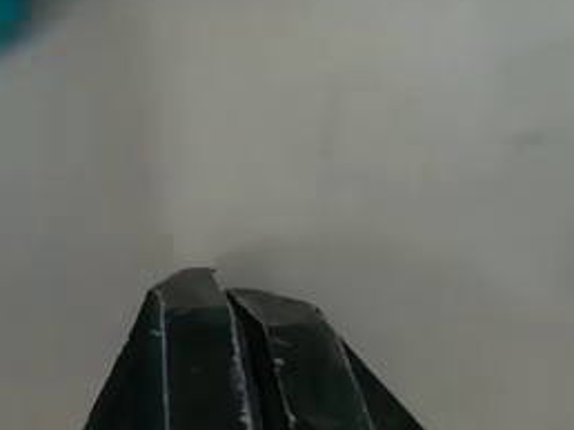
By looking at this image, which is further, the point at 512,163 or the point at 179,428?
the point at 512,163

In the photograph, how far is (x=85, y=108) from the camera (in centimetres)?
10.7

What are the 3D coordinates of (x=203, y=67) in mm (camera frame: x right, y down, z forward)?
(-10, -18, 109)

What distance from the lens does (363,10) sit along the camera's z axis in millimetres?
101

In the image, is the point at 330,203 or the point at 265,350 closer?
the point at 265,350

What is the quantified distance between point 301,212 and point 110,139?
0.082 feet

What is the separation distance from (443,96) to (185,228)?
32 millimetres

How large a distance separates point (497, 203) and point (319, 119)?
2.2cm

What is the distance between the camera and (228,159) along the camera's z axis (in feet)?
0.350

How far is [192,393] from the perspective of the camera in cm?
6.7

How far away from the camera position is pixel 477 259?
97 mm

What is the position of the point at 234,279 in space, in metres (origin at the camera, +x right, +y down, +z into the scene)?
(-0.006, 0.007, 0.099)

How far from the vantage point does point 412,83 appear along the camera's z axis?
99 mm

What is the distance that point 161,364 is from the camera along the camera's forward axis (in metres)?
0.070

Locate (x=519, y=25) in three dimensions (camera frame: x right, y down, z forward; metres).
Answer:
(0.023, -0.019, 0.095)

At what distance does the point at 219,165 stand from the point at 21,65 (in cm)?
2.8

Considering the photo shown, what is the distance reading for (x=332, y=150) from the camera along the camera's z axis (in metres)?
0.103

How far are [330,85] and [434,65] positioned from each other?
0.012 meters

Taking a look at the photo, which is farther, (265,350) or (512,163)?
(512,163)

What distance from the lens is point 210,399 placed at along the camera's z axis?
2.63 inches

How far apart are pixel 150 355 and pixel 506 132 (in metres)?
0.046
